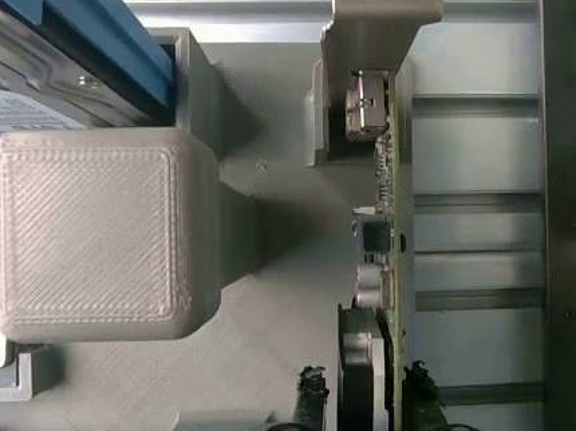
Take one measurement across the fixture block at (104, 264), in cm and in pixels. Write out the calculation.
Physical size ≈ 2.8 cm
Opposite edges: (100, 129), (107, 340)
Size in the image = √((107 − 100)² + (340 − 129)²) = 211 px
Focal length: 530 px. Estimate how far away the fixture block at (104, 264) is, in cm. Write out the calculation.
Distance from the camera = focal length × physical size / size in the image = 530 × 2.8 / 211 = 7.0 cm
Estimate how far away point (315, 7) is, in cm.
21.6
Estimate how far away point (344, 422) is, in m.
0.14
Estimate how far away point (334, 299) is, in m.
0.21
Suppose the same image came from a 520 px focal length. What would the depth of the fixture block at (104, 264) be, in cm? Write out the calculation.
Distance from the camera = focal length × physical size / size in the image = 520 × 2.8 / 211 = 6.9 cm
